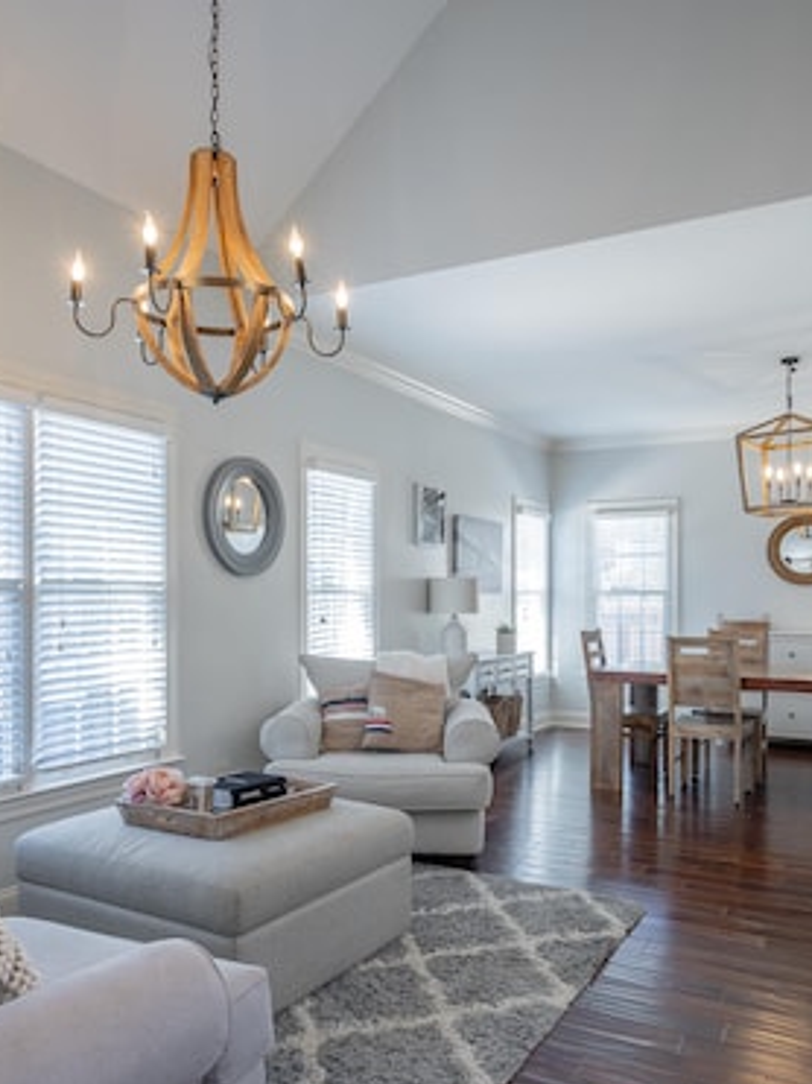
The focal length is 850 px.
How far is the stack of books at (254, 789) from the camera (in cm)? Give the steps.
Opposite edges: (212, 795), (287, 781)
Physical size ~ 26.2 cm
Size in the image = sqrt((287 - 212)**2 + (795 - 781)**2) = 76 px
Distance from the camera = focal length * physical size / size in the image = 850 * 26.2 / 76 = 293.0 cm
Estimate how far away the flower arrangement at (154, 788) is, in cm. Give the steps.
Opposite edges: (124, 783), (188, 787)
Physical size ~ 21.7 cm
Size in the image = sqrt((188 - 124)**2 + (787 - 783)**2) = 64 px
Distance from the camera = focal length * physical size / size in the image = 850 * 21.7 / 64 = 288.2 cm
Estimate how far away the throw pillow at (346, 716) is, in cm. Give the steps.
Opposite edges: (358, 689), (358, 751)
Physical size ~ 33.1 cm
Size in the image = 751 - 689 = 62 px
Distance from the camera = focal length * physical size / size in the image = 850 * 33.1 / 62 = 453.8 cm
